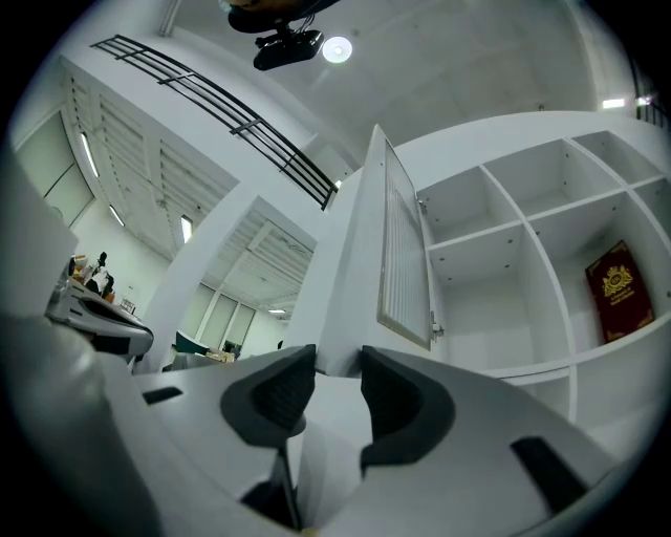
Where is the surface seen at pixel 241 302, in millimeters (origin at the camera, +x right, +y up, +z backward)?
(-3779, -1397, -5534)

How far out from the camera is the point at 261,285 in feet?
13.129

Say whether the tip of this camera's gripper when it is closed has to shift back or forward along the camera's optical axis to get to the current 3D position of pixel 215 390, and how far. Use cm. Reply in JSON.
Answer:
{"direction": "back", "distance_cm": 6.2}

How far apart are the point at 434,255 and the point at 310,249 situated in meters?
1.582

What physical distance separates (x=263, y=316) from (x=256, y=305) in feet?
2.404

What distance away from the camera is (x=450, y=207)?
581 mm

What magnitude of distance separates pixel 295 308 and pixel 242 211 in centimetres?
95.3

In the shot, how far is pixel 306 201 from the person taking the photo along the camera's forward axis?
68.25 inches

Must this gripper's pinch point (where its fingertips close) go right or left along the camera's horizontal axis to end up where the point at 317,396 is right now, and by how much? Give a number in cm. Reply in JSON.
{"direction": "left", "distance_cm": 10.2}

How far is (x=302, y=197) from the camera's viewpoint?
5.560 feet

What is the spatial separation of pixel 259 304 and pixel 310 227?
4.846 meters

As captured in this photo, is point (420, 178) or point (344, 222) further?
point (344, 222)

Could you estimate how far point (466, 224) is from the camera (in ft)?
1.934

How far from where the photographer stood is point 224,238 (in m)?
1.060

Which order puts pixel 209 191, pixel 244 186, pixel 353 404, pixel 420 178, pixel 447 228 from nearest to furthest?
pixel 353 404 < pixel 447 228 < pixel 420 178 < pixel 244 186 < pixel 209 191

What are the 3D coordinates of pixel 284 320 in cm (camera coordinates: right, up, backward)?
(-223.7, -222.7, -619.0)

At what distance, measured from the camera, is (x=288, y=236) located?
2138mm

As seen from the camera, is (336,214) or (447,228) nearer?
(447,228)

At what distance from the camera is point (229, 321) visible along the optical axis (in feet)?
16.825

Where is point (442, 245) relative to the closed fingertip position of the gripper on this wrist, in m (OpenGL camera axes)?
(0.289, 0.110, -0.275)

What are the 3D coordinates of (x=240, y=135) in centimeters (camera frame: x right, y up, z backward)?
(-121.3, 162.4, -143.5)

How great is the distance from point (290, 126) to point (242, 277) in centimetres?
364.0

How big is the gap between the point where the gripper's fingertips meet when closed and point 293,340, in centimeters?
116.3

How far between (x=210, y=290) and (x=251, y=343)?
8.483 ft

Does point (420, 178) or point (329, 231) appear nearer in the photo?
point (420, 178)

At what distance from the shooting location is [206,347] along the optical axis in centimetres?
412.3

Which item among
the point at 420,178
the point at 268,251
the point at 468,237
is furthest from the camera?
the point at 268,251
